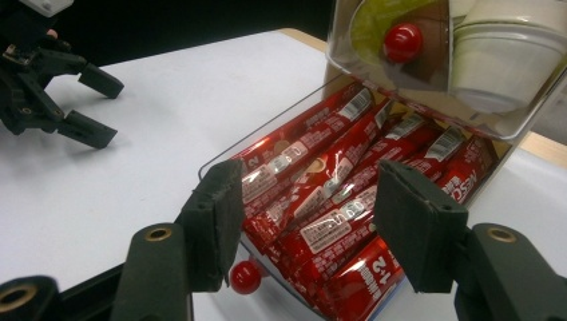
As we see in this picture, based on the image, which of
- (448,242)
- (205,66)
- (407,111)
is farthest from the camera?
(205,66)

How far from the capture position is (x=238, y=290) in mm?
153

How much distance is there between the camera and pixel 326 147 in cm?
20.0

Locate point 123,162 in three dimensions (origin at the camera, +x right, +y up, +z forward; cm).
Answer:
(-14.4, -0.2, 26.2)

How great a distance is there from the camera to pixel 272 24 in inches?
27.53

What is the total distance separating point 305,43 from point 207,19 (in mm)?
199

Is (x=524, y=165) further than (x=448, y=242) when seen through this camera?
Yes

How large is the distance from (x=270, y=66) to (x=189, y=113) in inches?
6.28

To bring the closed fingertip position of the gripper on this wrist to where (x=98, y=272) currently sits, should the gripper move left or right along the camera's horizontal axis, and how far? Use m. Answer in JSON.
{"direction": "left", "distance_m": 0.128}

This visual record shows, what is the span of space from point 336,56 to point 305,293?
0.477ft

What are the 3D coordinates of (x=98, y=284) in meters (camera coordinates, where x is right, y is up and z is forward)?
(-0.039, -0.026, 0.061)

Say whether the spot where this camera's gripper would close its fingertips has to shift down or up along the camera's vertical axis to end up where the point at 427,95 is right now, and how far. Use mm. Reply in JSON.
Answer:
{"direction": "up", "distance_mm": 42}

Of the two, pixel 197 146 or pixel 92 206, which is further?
pixel 197 146

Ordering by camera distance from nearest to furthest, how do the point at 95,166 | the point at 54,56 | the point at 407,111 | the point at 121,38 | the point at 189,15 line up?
the point at 407,111 < the point at 95,166 < the point at 54,56 < the point at 121,38 < the point at 189,15

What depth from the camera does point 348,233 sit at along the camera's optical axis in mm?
154

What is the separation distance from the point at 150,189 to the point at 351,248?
0.172 meters

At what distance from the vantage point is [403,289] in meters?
0.189

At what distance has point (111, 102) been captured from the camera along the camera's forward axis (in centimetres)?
33.6

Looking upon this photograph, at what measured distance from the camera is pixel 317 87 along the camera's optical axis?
39.0 cm

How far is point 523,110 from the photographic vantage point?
134 mm

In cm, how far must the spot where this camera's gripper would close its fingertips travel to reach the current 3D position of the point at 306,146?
8.3

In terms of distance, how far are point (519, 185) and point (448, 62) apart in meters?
0.209

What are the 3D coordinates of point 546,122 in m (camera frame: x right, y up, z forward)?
(1.476, 0.213, 1.618)

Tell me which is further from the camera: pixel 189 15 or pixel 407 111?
pixel 189 15

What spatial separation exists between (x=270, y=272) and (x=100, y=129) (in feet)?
0.672

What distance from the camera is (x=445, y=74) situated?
141 millimetres

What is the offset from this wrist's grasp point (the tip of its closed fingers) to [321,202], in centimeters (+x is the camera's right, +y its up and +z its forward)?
(1.2, -1.7, 4.8)
